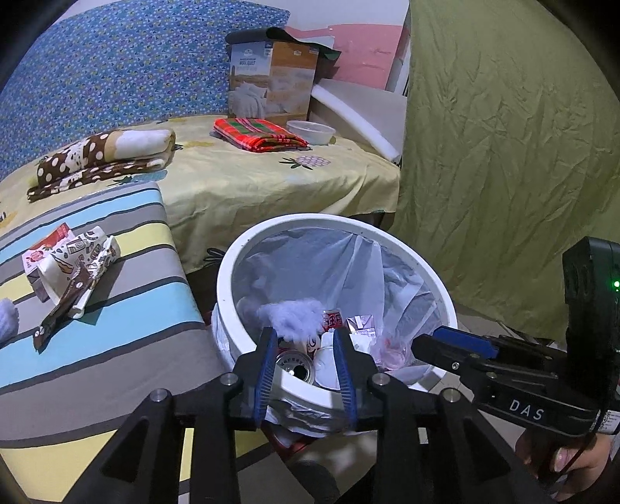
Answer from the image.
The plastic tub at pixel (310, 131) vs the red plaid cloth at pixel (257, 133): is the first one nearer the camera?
No.

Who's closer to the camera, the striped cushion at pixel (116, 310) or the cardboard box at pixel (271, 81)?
The striped cushion.

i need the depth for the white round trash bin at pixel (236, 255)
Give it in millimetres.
About 217 mm.

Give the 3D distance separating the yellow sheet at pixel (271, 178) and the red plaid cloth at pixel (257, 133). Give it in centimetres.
About 28.8 cm.

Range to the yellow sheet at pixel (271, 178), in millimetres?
About 570 mm.

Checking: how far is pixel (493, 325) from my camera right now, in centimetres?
About 87.9 cm.

